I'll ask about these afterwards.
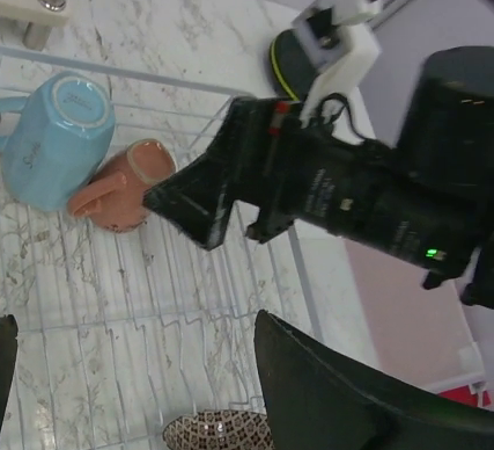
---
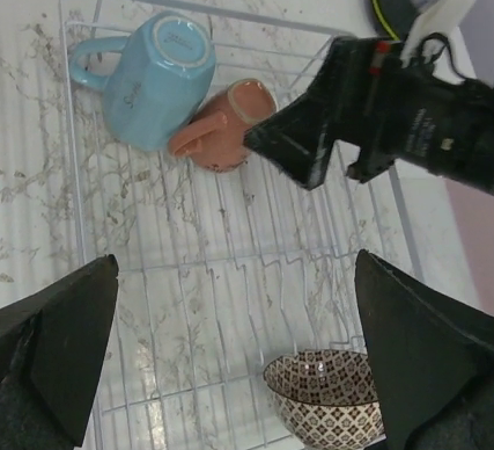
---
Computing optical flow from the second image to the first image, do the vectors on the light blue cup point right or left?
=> left
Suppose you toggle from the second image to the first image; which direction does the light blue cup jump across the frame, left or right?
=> left
